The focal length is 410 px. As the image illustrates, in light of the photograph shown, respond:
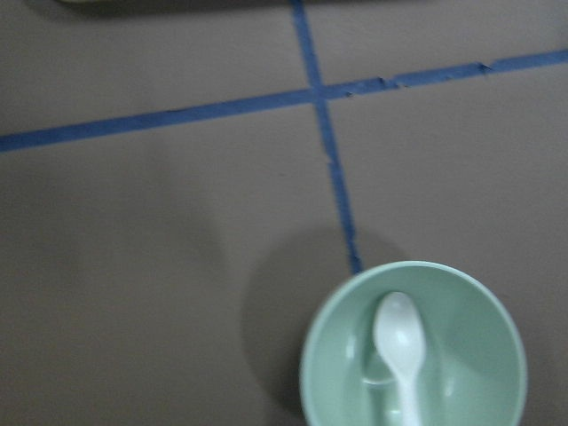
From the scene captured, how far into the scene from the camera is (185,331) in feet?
0.899

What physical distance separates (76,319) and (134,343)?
3.9cm

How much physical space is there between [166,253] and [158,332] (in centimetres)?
5.2

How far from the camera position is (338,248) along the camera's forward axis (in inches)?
11.41

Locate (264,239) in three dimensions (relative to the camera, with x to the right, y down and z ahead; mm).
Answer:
(-14, 16, 282)

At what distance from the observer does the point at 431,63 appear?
300mm

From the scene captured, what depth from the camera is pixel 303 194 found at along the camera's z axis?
28.6 cm

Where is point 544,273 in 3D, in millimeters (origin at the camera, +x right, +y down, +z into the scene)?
(198, 44, 313)

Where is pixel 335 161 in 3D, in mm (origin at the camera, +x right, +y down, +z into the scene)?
(36, -38, 290)

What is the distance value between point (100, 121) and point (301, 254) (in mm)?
158

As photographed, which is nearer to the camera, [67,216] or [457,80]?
[67,216]

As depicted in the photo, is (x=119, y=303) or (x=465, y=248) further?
(x=465, y=248)

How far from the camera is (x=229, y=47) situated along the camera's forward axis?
27.9 centimetres

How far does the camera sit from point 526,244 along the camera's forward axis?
0.311 m

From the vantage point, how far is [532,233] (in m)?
0.312

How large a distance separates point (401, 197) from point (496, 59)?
0.421ft

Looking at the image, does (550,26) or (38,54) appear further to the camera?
(550,26)

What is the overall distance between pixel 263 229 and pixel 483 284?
16.9cm

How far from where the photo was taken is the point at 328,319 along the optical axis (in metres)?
0.240

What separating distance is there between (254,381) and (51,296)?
0.468 ft

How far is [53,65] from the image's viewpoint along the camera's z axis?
0.860ft
